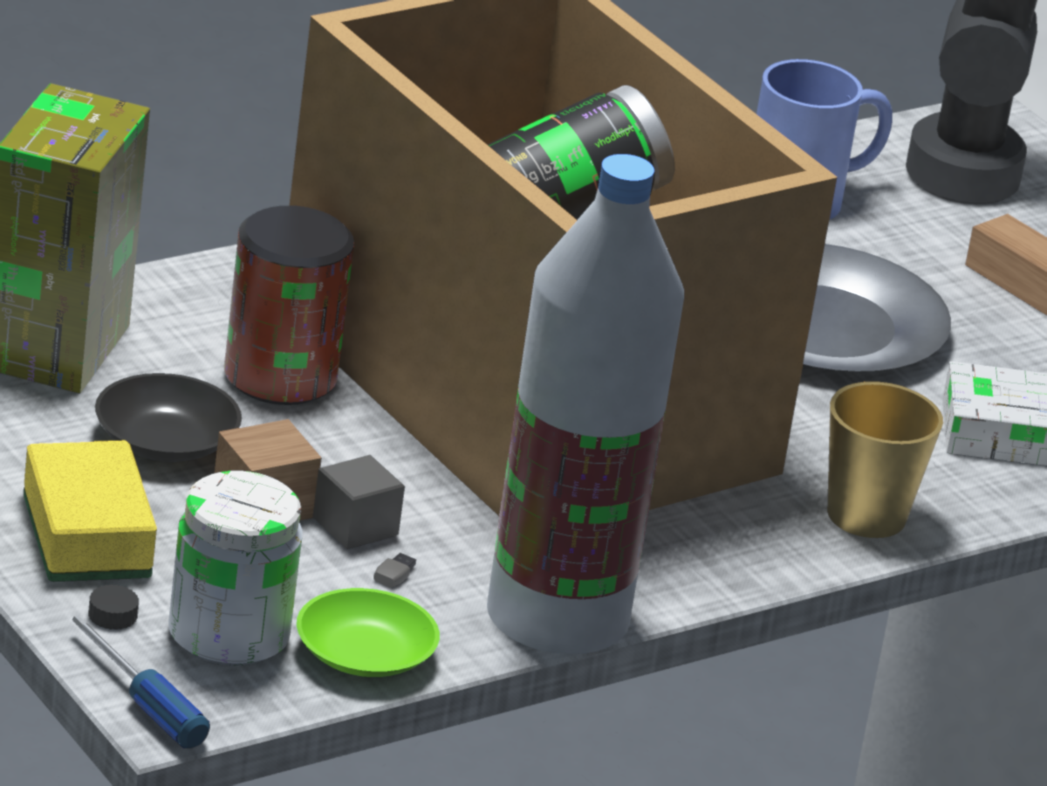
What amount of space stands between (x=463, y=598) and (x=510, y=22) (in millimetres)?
436

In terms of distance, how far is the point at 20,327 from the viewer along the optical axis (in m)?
2.98

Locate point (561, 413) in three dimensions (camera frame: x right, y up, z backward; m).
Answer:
(0.022, -0.012, -2.733)

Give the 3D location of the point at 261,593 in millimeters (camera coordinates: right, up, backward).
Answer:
(-153, -117, -2734)

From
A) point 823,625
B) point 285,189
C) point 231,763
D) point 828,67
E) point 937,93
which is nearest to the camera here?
point 231,763

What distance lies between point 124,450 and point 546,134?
334mm

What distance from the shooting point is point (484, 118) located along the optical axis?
3.12 metres

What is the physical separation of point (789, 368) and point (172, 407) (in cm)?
39.3

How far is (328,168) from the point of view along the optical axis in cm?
302.2

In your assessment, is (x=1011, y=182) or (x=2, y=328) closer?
(x=2, y=328)

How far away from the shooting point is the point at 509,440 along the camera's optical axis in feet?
9.54

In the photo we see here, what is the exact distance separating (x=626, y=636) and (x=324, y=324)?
0.31m

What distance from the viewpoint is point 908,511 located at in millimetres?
2972

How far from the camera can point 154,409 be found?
2.98 metres

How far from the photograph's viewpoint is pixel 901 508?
296.1 centimetres

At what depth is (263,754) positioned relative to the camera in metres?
2.71

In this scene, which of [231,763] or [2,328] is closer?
[231,763]

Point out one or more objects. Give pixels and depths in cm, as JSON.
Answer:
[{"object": "block", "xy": [359, 501], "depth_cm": 286.6}, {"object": "screwdriver", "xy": [157, 697], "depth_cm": 269.3}]
